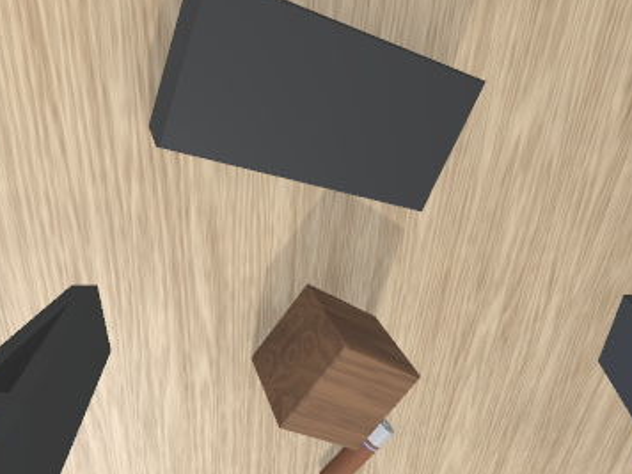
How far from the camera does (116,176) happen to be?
0.662 feet

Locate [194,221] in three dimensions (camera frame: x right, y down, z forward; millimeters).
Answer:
(-50, -7, 222)

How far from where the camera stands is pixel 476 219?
0.278m

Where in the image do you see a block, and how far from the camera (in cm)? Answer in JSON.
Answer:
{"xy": [331, 370], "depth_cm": 22.4}

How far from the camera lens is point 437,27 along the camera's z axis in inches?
8.70

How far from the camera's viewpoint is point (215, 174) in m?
0.216

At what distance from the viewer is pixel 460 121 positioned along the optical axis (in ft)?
0.713

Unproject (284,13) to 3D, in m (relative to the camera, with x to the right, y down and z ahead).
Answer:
(-0.010, -0.070, 0.173)

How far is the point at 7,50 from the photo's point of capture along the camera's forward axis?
0.558 ft

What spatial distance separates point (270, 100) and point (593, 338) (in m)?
0.289

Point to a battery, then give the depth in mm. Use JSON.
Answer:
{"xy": [352, 458], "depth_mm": 317}

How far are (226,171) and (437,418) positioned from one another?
0.724 feet

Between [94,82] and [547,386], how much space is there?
1.095 ft

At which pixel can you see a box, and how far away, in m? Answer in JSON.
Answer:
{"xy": [306, 96], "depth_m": 0.189}

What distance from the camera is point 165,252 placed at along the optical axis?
224 mm

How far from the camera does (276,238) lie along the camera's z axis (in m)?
0.241
